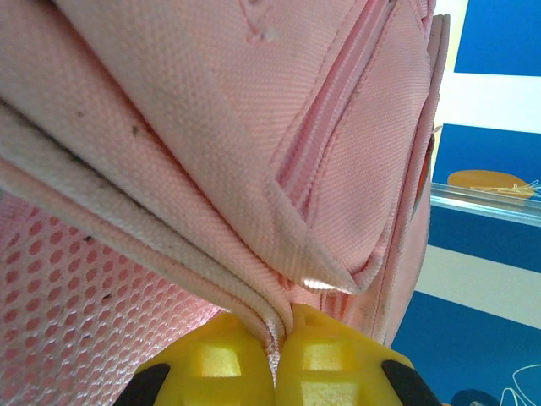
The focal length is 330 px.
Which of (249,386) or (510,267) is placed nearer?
(249,386)

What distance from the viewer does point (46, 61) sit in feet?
0.157

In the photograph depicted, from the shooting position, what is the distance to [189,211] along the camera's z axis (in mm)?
64

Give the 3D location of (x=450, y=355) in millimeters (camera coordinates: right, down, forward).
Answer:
(373, 323, 687)

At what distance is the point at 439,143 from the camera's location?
62.0 centimetres

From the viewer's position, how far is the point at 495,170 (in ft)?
2.114

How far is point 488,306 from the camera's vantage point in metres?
0.695

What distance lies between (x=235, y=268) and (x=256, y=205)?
0.014 m

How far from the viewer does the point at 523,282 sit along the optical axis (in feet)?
2.266

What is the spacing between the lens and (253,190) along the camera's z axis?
0.226 ft

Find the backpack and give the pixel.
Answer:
(210, 127)

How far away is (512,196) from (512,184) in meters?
0.059

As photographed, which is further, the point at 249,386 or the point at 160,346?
the point at 160,346

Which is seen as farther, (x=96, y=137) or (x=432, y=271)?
(x=432, y=271)

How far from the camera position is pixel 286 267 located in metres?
0.079

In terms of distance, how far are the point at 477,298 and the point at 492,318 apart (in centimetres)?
4.6

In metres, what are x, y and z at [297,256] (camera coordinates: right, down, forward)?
(0.006, 0.013, 0.079)

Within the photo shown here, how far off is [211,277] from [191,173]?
2.2 cm
